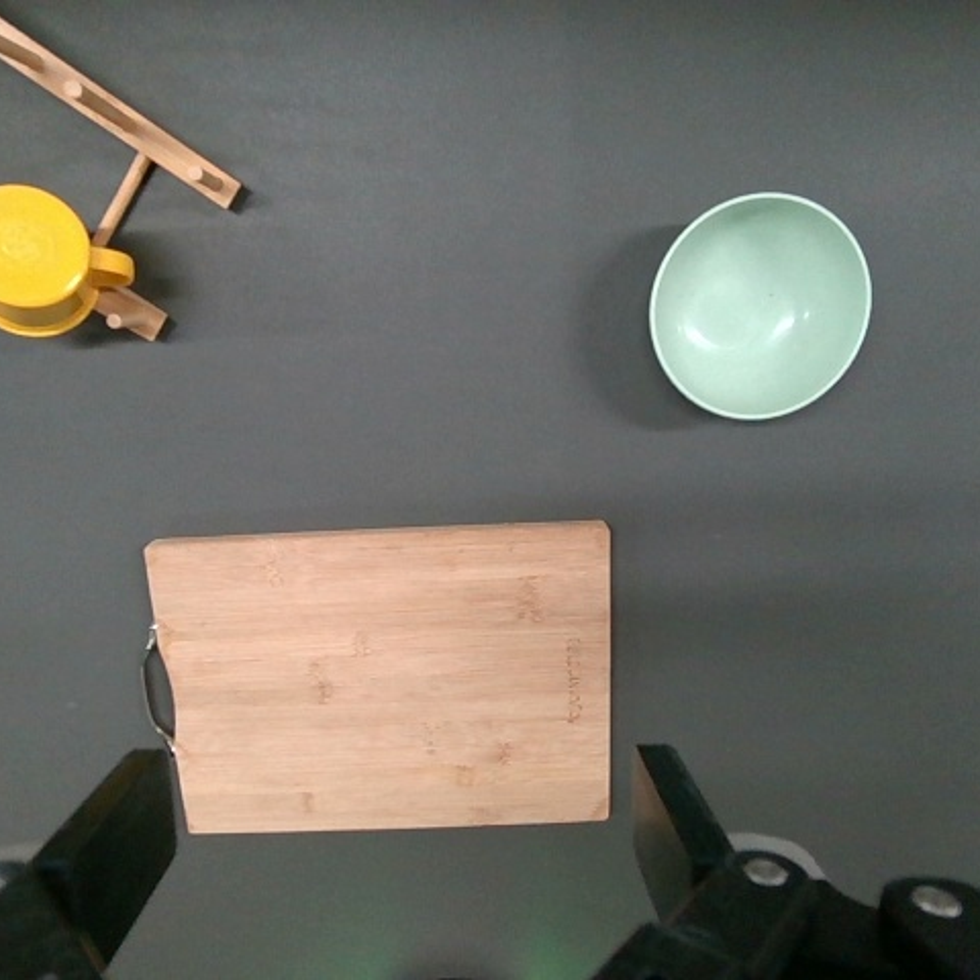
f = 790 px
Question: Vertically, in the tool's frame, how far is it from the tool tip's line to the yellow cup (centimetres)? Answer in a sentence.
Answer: Aligning the fingers with the yellow cup, as seen in the wrist camera, takes a vertical move of 16.1 cm up.

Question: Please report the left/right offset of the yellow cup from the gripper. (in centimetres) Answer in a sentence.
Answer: The TCP must translate sideways to align with the yellow cup, by 22.0 cm to the left.

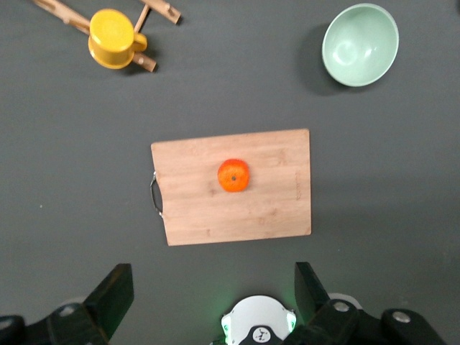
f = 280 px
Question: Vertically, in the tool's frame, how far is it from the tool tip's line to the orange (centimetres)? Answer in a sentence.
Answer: Aligning the fingers with the orange, as seen in the wrist camera, takes a vertical move of 3.8 cm up.

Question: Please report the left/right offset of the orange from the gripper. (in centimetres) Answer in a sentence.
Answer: The TCP must translate sideways to align with the orange, by 1.3 cm to the right.

